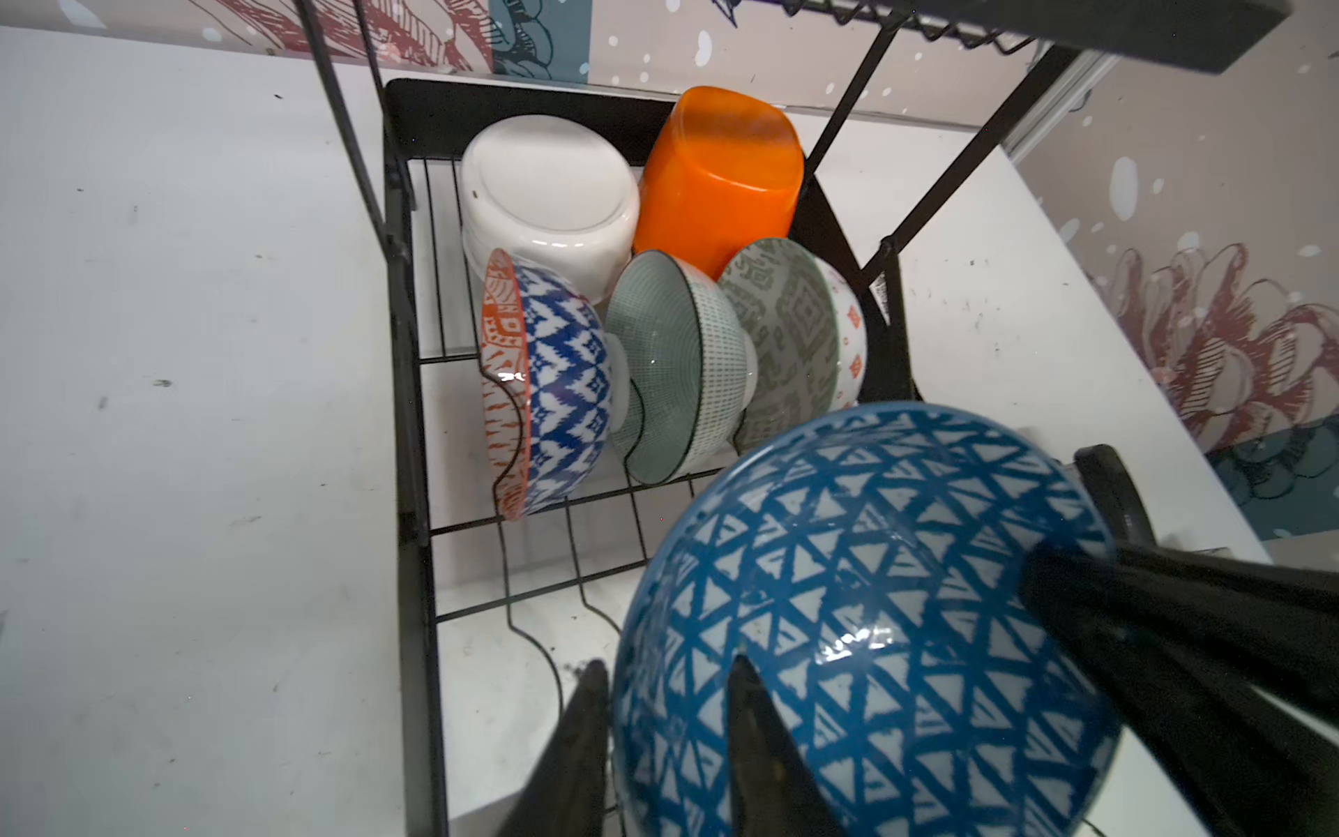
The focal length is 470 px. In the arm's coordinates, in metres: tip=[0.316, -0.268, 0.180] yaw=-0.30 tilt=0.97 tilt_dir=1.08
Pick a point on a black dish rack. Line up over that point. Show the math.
Black dish rack: at (1197, 36)
Going straight down, the gripper lands at: (648, 680)
Gap right in the picture ≈ 0.137 m
Gap up in the picture ≈ 0.148 m
Picture right, in the arm's axes = (cos(yaw), sin(yaw)) = (cos(-0.30), sin(-0.30)) = (0.955, -0.296)
Picture up, in the arm's axes = (-sin(yaw), cos(yaw)) = (0.296, 0.955)
Move = gap right × picture right + gap up × picture up = 0.137 × (0.955, -0.296) + 0.148 × (0.296, 0.955) = (0.175, 0.101) m
New position = tip + move = (0.316, -0.268) + (0.175, 0.101) = (0.491, -0.167) m
Distance to move = √(0.175² + 0.101²) = 0.202 m
Lined up to begin with (within 0.02 m)? 0.202 ≥ 0.02, so no
